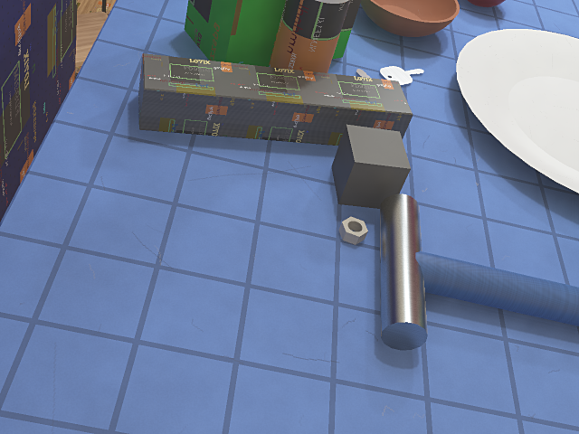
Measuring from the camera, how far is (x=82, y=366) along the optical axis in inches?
14.78

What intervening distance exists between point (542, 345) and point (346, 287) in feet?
0.427

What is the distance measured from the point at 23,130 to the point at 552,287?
77.7 cm

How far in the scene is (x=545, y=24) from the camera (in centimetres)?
79.7

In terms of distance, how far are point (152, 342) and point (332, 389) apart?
102 mm

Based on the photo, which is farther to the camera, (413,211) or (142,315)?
(413,211)

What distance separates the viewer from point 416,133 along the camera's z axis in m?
0.593

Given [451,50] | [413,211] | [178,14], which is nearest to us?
[413,211]

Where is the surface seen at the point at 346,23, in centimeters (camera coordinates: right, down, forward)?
(4.9, -16.6, 62.0)

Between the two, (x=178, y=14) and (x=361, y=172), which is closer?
(x=361, y=172)

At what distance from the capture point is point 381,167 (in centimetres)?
48.8

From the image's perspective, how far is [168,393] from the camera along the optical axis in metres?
0.376

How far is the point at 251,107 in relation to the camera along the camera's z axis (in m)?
0.517

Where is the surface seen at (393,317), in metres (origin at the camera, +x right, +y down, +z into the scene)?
(0.060, 0.058, 0.417)

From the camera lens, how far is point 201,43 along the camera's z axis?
602 millimetres

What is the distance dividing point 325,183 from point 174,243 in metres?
0.129

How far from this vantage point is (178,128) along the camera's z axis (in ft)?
1.708
